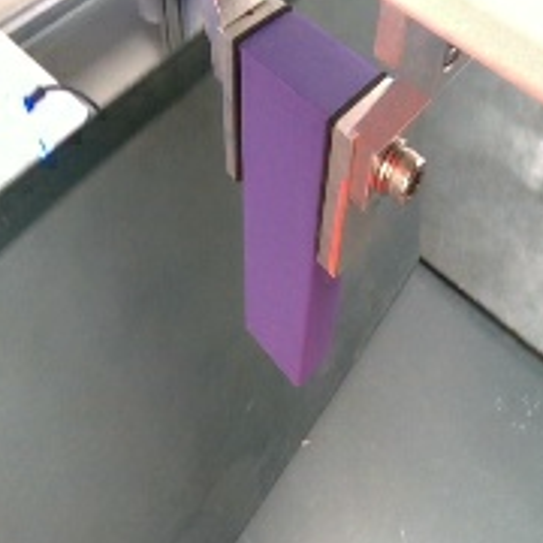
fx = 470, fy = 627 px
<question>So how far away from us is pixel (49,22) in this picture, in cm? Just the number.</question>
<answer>67.2</answer>
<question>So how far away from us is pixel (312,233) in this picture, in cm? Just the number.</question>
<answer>14.6</answer>
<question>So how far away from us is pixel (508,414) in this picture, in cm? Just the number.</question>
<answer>38.9</answer>
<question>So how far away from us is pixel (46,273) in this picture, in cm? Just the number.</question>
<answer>25.8</answer>
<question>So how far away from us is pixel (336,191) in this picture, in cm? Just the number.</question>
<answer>12.7</answer>
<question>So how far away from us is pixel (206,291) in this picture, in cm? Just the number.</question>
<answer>31.6</answer>
